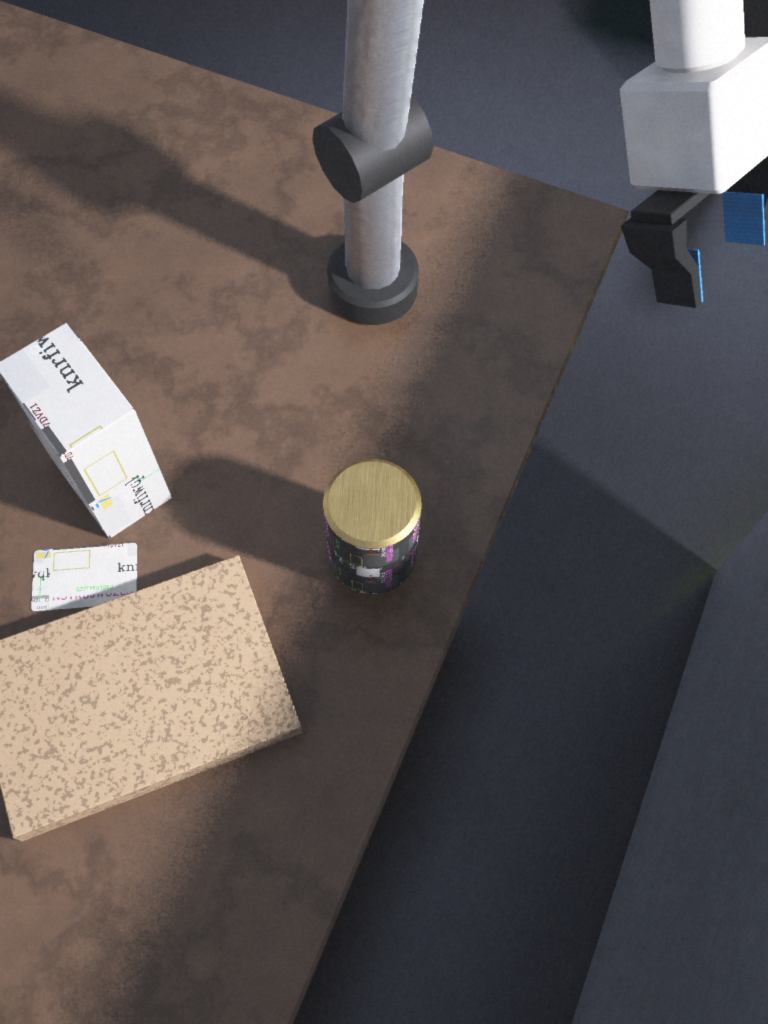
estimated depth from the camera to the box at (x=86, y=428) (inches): 30.0
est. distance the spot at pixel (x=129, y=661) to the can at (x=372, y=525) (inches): 8.8
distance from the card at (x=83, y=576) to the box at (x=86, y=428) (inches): 6.6
